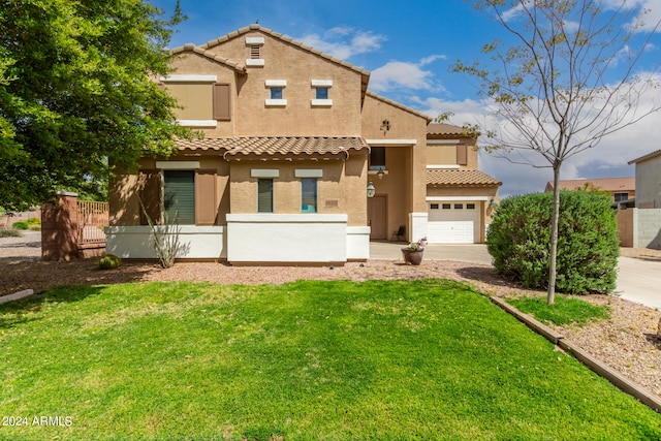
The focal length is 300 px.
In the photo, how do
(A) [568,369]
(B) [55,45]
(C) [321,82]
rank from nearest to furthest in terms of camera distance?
1. (A) [568,369]
2. (B) [55,45]
3. (C) [321,82]

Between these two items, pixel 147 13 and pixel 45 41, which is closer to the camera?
pixel 45 41

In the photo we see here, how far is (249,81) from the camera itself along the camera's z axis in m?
12.7

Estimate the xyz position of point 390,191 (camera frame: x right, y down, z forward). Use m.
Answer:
(3.78, -1.81, 19.03)

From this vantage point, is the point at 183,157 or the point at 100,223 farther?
the point at 100,223

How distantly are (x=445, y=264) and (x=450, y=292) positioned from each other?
3805 mm

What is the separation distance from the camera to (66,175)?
705 cm

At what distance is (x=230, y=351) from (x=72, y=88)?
18.6ft

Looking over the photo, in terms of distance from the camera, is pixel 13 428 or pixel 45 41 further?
pixel 45 41

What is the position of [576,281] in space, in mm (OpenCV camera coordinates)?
(5517, 1365, 6805)

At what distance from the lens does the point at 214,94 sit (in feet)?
39.4

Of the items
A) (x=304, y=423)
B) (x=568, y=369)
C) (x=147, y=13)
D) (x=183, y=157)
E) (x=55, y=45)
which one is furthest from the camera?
(x=183, y=157)

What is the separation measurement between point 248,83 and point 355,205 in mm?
6848

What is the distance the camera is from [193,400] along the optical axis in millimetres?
3322

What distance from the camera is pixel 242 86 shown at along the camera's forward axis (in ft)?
41.5

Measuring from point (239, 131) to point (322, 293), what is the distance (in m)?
8.53

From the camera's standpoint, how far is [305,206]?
414 inches

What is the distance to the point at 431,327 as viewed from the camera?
509cm

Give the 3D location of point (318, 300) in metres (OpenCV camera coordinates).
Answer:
(-0.26, 1.71, 6.55)

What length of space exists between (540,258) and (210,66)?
1292 centimetres

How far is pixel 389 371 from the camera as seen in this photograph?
386 cm

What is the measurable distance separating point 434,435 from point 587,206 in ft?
21.7

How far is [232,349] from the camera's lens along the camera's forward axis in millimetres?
4465
